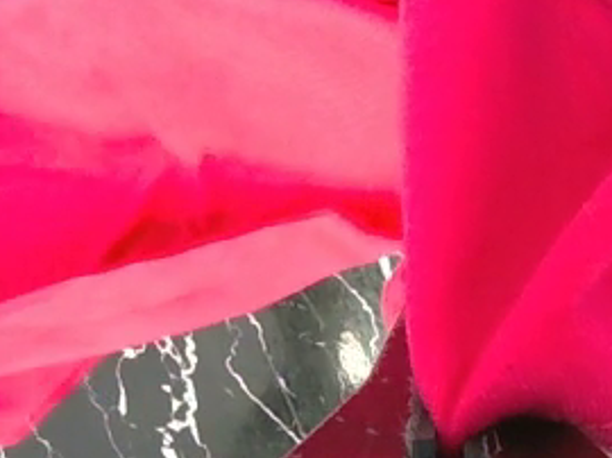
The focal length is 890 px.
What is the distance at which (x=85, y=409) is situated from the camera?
492 millimetres

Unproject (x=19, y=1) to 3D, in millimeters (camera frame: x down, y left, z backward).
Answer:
(-88, 109, -364)

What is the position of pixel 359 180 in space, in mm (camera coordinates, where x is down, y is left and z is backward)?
(-18, -20, -325)

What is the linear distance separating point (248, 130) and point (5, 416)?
0.180 m

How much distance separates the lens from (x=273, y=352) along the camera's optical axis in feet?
1.365

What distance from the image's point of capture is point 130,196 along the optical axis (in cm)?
39.2

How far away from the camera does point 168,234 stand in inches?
15.21

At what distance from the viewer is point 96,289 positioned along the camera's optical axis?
36.8cm

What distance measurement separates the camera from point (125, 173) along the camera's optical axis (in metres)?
0.391

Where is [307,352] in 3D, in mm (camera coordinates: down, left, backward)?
(55, -2, -406)

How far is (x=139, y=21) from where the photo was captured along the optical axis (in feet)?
1.107

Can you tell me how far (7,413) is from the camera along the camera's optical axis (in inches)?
16.57

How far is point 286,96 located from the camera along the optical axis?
322mm

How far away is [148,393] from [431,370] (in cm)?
37.2
